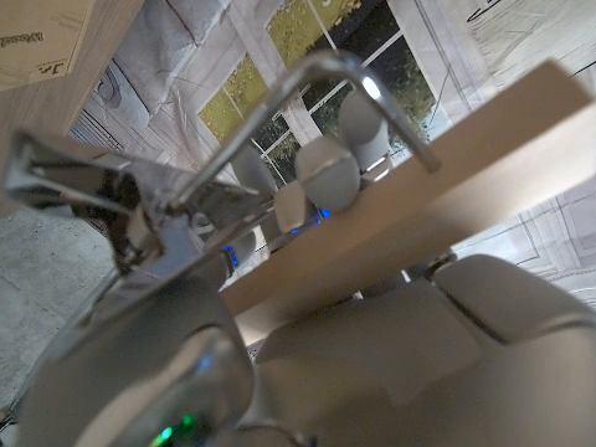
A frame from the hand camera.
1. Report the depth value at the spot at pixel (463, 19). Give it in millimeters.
292 mm
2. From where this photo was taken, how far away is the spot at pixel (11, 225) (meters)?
0.788 m
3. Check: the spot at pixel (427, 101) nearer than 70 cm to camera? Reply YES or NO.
YES
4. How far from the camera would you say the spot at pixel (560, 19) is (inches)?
10.5 in
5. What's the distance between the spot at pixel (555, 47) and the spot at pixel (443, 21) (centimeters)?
11.4 cm
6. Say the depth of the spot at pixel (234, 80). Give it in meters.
0.461 m
